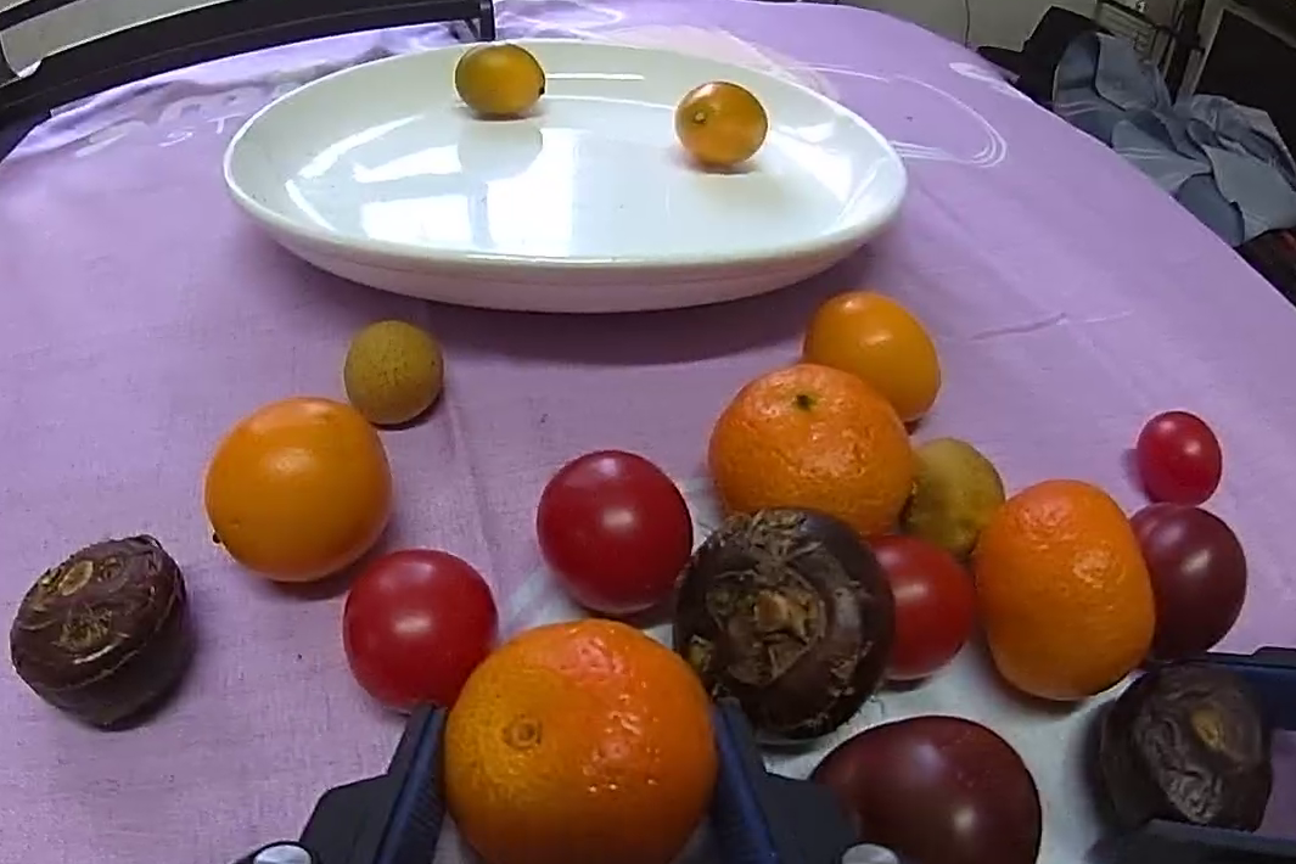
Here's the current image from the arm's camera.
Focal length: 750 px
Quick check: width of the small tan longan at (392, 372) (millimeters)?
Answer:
25 mm
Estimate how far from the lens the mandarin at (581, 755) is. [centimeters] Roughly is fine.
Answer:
10 cm
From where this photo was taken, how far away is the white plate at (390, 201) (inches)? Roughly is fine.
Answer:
10 in
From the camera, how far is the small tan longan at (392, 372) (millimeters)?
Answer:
172 mm
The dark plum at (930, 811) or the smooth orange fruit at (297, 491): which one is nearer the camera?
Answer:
The dark plum
